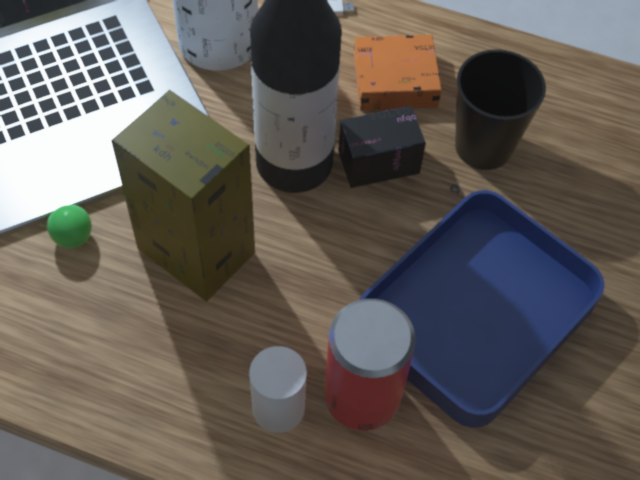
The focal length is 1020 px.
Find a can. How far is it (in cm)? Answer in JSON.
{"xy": [367, 363], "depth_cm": 76.5}
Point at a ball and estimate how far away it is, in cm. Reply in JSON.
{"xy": [69, 226], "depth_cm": 91.7}
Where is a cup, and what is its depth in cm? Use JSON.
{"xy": [497, 95], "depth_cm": 99.8}
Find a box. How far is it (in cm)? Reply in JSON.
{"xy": [187, 193], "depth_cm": 77.9}
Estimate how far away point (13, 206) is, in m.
0.955
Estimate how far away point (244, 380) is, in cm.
88.6
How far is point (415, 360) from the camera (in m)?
0.897
